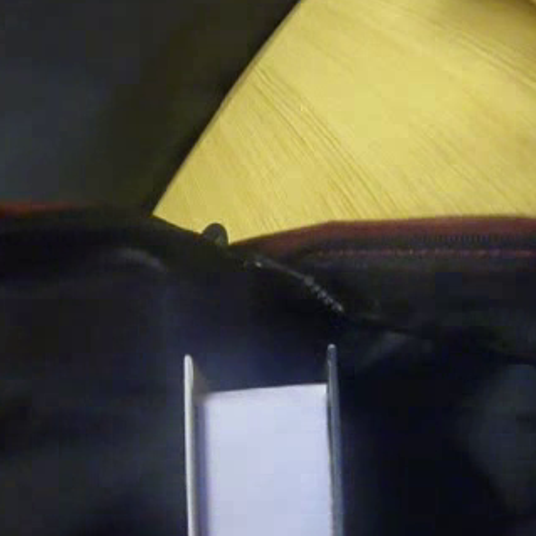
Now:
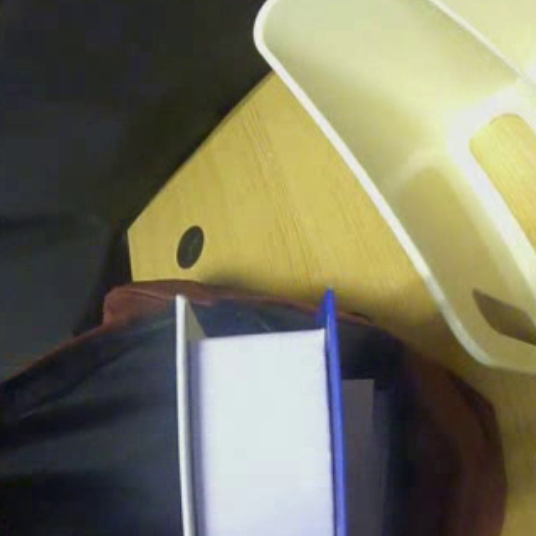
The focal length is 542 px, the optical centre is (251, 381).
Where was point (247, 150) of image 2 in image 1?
[269, 114]
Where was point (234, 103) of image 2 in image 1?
[238, 72]
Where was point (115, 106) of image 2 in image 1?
[86, 68]
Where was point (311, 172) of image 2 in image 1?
[364, 108]
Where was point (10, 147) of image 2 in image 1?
out of view
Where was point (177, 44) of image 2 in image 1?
out of view
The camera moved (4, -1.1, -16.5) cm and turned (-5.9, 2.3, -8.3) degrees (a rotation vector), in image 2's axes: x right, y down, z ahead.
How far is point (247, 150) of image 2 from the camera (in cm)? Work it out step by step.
In image 1: (269, 114)
Lens distortion: too large to triangulate
Estimated depth ~ 54.9 cm
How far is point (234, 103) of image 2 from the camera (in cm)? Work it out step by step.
In image 1: (238, 72)
Lens distortion: too large to triangulate
Estimated depth ~ 55.2 cm
